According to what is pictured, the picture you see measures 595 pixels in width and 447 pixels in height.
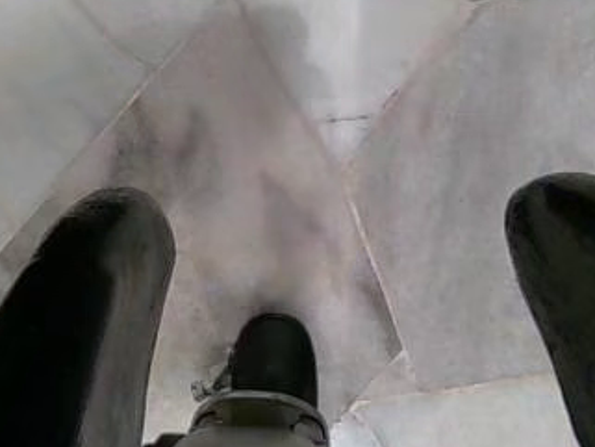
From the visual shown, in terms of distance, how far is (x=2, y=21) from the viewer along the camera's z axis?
628mm

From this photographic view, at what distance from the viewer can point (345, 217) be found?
0.644m

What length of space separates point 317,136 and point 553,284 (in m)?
0.552

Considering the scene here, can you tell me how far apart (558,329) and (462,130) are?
0.567m

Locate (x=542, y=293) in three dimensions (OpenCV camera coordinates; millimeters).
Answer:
(31, 9, 99)

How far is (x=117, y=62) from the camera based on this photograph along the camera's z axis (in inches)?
24.92

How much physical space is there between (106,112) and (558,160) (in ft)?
1.268

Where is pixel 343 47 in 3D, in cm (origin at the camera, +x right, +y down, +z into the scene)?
(3.9, -15.1, 63.9)

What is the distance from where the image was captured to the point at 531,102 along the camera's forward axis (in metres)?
0.647

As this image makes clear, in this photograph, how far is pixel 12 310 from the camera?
6.7cm

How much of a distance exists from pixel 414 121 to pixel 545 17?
14.1 cm

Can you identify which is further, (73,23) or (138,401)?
(73,23)

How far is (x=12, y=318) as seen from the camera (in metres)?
0.066

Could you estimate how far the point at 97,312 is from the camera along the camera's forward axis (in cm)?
6.8

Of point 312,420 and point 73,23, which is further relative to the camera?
point 73,23

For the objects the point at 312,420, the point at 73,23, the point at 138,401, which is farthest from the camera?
the point at 73,23

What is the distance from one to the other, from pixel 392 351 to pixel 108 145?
0.298 metres

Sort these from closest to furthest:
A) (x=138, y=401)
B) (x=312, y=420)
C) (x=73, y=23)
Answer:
(x=138, y=401), (x=312, y=420), (x=73, y=23)

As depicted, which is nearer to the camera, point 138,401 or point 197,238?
point 138,401

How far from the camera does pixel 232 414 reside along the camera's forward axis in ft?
1.202

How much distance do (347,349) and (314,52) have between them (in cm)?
25.3

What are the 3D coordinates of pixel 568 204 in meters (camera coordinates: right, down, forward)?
(0.032, -0.002, 0.092)

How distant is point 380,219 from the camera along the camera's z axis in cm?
64.5
